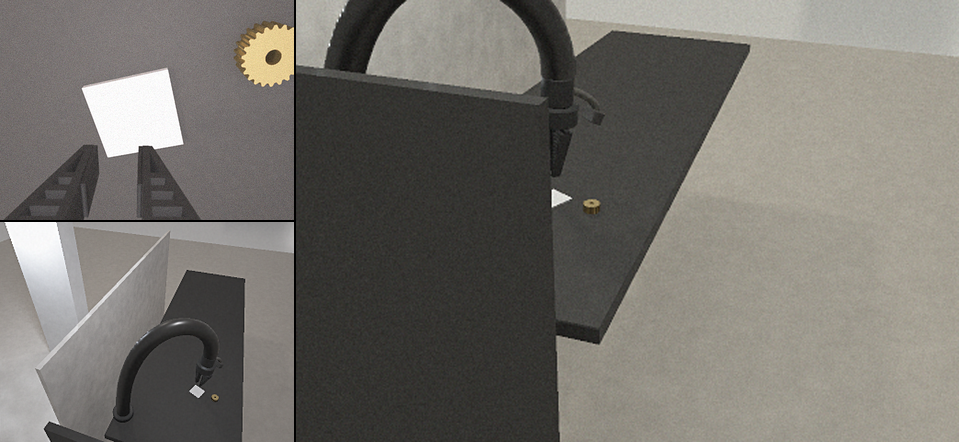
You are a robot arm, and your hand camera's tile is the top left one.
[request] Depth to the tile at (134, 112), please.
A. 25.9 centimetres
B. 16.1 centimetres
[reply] B
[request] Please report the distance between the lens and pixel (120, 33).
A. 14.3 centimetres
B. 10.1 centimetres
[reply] A
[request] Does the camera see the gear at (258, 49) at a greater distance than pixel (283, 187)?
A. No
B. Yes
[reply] A
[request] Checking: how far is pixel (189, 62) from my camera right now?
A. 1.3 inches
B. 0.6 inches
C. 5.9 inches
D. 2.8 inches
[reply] C
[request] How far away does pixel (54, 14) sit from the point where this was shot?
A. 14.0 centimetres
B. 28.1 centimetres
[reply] A
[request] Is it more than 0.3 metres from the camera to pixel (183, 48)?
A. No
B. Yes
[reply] A
